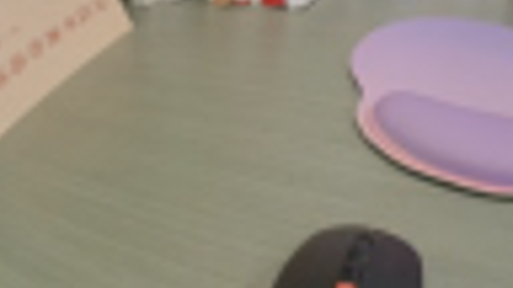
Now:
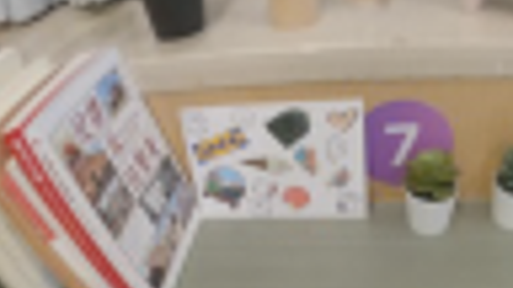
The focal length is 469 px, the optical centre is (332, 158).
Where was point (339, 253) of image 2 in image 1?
[483, 5]
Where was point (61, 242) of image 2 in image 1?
out of view
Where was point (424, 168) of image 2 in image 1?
out of view
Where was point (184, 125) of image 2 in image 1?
out of view
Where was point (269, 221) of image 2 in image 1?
out of view
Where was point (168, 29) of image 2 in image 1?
out of view
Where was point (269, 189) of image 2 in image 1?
out of view
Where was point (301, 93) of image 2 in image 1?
out of view
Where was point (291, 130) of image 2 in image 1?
out of view
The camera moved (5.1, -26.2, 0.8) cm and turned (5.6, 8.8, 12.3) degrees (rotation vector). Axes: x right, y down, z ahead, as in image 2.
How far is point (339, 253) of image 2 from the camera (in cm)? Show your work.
Same point in image 1: (483, 5)
Lens distortion: too large to triangulate
Depth: about 53.2 cm
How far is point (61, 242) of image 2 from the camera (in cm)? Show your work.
Same point in image 1: out of view, so can't triangulate
Depth: about 41.3 cm
